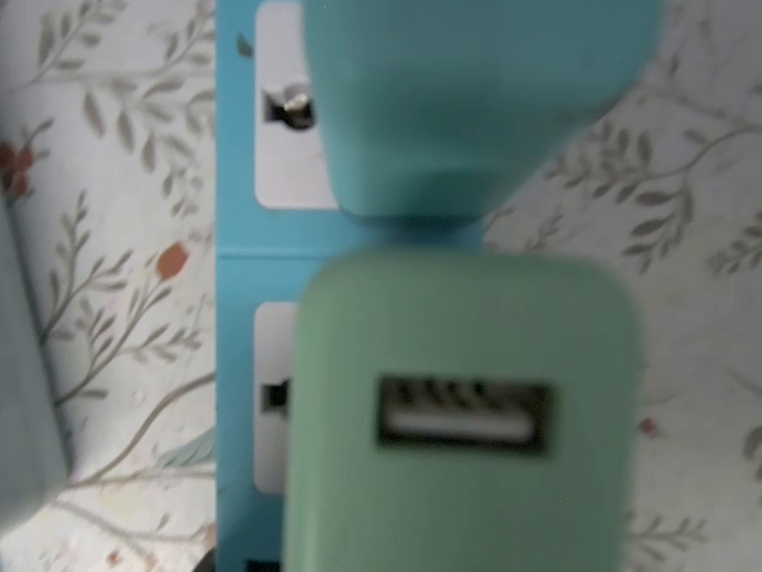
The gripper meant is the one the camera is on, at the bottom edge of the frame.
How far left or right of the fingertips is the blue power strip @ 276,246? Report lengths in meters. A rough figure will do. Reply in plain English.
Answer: The TCP must translate sideways to align with the blue power strip @ 276,246, by 0.01 meters left.
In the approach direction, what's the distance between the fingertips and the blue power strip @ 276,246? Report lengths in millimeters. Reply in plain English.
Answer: The approach depth from the fingertips to the blue power strip @ 276,246 is about 11 millimeters.
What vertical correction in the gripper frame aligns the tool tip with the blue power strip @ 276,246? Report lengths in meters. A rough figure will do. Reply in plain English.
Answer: In the gripper's frame, the vertical correction needed to align with the blue power strip @ 276,246 is 0.07 meters up.
